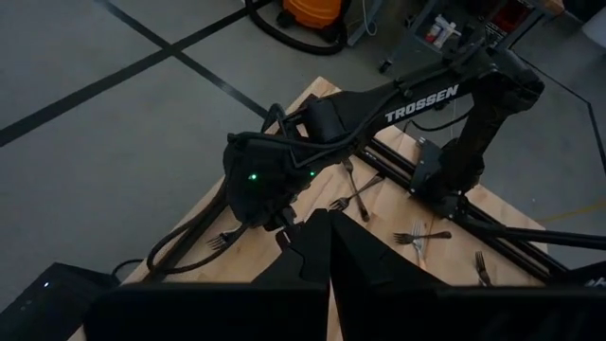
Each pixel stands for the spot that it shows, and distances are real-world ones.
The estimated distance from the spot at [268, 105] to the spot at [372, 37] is 1.60 m.
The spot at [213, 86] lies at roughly 1.86 m from the camera.
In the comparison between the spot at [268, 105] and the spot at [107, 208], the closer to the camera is the spot at [107, 208].
